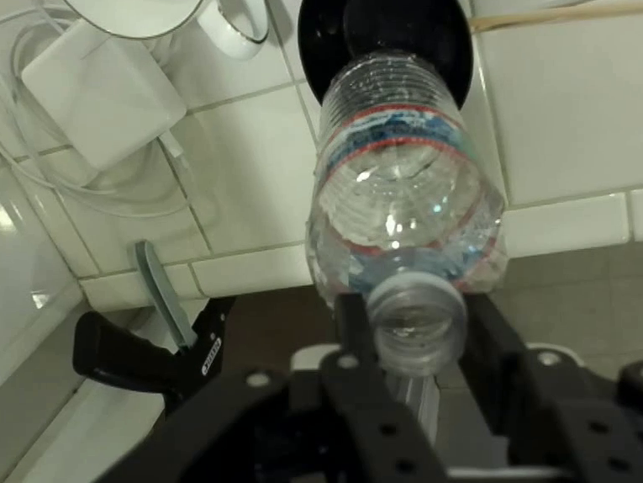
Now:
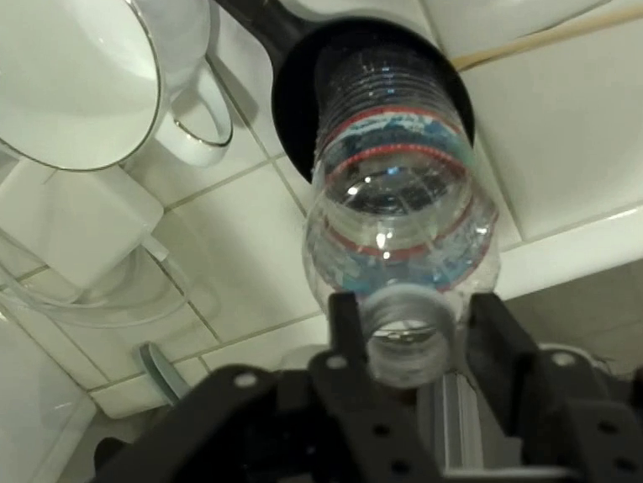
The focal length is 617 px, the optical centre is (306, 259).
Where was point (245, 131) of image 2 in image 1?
[276, 49]
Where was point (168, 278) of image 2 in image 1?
[176, 179]
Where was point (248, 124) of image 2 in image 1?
[281, 42]
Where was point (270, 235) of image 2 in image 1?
[278, 156]
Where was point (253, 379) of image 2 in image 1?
on the gripper
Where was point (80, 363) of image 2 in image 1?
[76, 249]
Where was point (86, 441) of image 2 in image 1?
[69, 319]
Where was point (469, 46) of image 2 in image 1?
[493, 8]
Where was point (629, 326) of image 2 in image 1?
[599, 356]
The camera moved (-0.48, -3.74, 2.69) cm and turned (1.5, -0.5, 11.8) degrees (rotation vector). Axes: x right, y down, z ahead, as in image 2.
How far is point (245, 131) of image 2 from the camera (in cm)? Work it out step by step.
In image 1: (276, 49)
Lens distortion: small
Without the rotation = (276, 49) rotated by (-1.5, 0.5, -11.8) degrees = (241, 77)
Shift in y = 77 - 131 = -54 px
Pixels from centre = 77 - 259 = -182 px
Depth = (focal length * move down - pixels from centre * move ahead) / shift = (617 * (-3.74) - (-182) * 2.69) / (-54) = (-2307.58 - (-489.58)) / (-54) = -1818 / (-54) = 33.7 cm
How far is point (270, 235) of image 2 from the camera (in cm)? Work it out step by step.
In image 1: (278, 156)
Lens distortion: small
Without the rotation = (278, 156) rotated by (-1.5, 0.5, -11.8) degrees = (265, 180)
Shift in y = 180 - 235 = -55 px
Pixels from centre = 180 - 259 = -79 px
Depth = (focal length * move down - pixels from centre * move ahead) / shift = (617 * (-3.74) - (-79) * 2.69) / (-55) = (-2307.58 - (-212.51)) / (-55) = -2095.07 / (-55) = 38.1 cm
